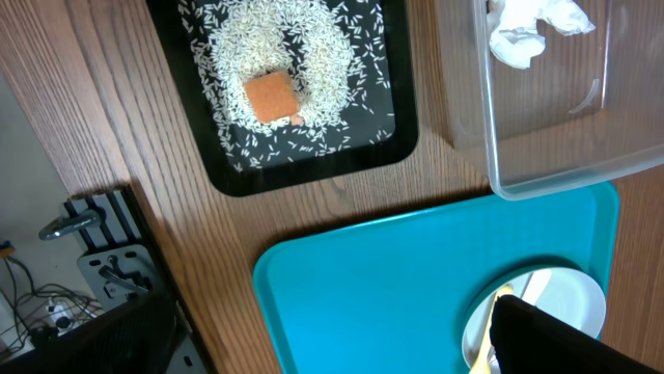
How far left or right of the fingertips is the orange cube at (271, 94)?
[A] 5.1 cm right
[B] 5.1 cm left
[B]
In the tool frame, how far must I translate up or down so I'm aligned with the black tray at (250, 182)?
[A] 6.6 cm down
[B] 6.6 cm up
[A]
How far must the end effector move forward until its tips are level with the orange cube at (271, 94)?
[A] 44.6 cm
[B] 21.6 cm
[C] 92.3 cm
[B]
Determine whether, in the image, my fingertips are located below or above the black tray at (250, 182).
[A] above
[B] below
[B]
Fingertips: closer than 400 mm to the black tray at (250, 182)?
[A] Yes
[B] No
[A]
